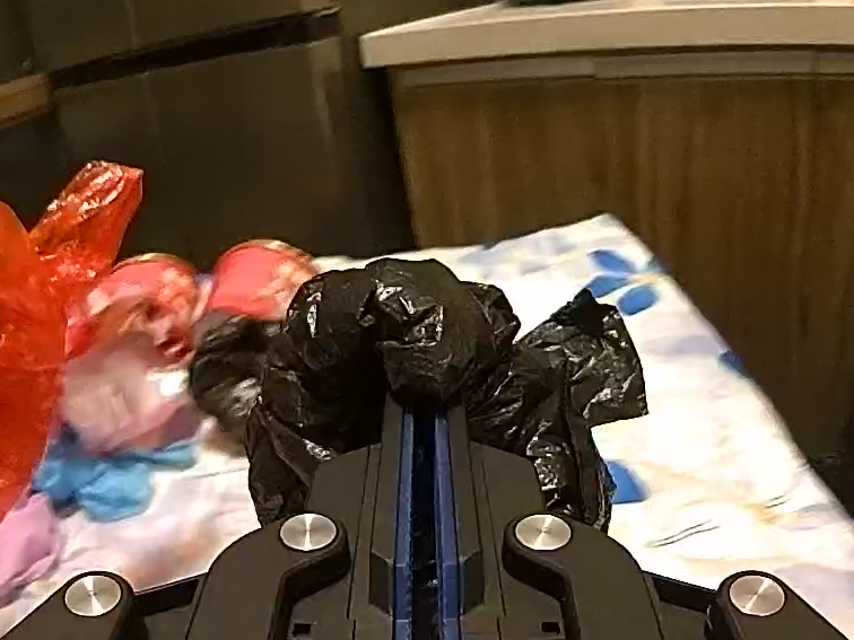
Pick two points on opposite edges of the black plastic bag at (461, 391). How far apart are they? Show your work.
Actual size ≈ 8.1 cm
Edge pixels: (260, 389), (644, 394)
Size in pixels = √((644 - 260)² + (394 - 389)²) = 384 px
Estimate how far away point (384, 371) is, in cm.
12.1
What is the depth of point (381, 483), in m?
0.096
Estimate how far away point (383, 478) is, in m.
0.097
